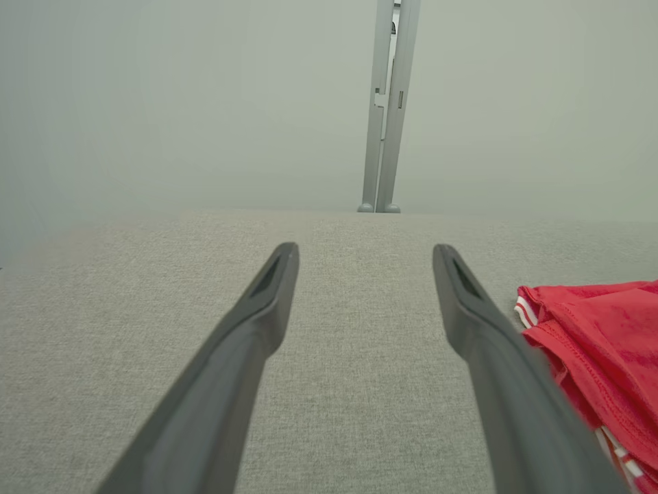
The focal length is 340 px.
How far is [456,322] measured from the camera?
0.083 m

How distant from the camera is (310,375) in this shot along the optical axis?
9.49 inches

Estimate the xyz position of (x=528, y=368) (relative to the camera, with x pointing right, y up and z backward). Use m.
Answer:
(0.039, -0.024, -0.064)

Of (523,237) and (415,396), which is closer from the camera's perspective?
(415,396)

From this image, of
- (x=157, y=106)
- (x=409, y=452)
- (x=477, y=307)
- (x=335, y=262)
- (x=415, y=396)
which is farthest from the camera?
(x=157, y=106)

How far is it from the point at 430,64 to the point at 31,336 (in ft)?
2.447

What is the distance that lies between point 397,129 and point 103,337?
0.661m

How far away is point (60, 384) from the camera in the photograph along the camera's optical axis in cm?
23.7

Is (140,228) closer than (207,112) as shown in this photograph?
Yes

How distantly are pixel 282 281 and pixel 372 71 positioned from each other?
0.700m

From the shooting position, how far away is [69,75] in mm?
653

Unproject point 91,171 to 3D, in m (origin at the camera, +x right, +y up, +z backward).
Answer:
(-0.515, 0.164, -0.751)

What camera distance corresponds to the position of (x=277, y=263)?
0.318 feet

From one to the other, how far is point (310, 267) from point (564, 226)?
1.271 ft

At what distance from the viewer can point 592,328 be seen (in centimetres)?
22.5

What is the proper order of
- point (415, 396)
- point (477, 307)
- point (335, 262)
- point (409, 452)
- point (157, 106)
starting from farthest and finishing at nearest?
point (157, 106), point (335, 262), point (415, 396), point (409, 452), point (477, 307)

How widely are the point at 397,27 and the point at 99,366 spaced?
0.710 m

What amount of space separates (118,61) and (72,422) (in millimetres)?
678

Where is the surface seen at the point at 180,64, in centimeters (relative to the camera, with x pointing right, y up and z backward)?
(-28.7, 35.5, -65.4)

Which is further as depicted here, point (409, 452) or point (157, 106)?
point (157, 106)

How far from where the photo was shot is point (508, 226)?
1.487 ft

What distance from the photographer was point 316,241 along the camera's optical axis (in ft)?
1.293

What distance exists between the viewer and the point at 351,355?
25.5 cm
